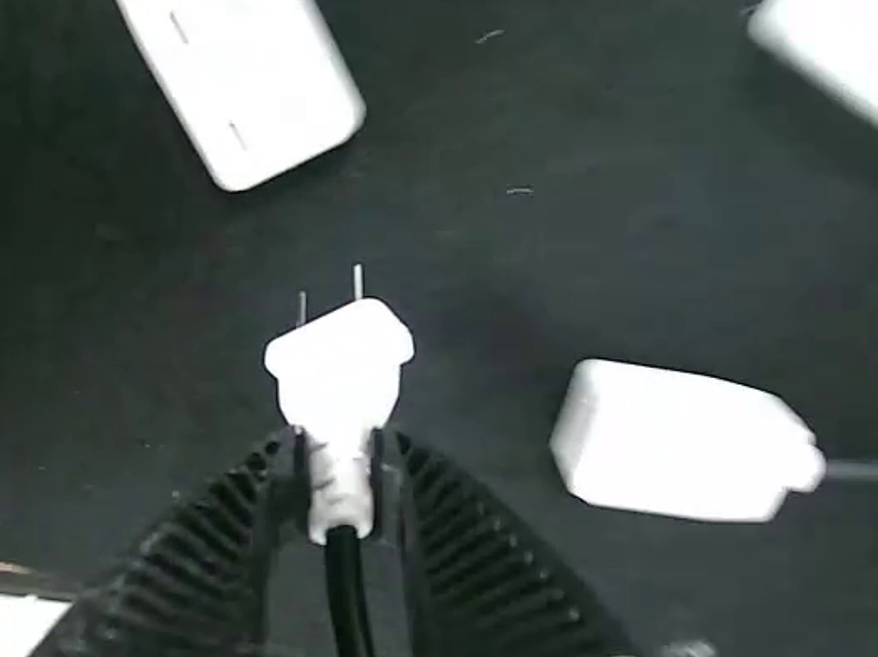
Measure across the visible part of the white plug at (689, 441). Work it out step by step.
Physical size ~ 3.4 cm
Endpoints: (678, 515), (699, 377)
Size in the image = sqrt((699 - 678)**2 + (515 - 377)**2) = 140 px
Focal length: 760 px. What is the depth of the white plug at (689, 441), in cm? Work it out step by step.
Depth = focal length * physical size / size in the image = 760 * 3.4 / 140 = 18.5 cm
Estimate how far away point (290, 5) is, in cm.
13.6
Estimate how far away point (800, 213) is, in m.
0.17
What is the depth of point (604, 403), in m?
0.18
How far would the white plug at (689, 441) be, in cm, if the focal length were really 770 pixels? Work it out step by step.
Depth = focal length * physical size / size in the image = 770 * 3.4 / 140 = 18.7 cm
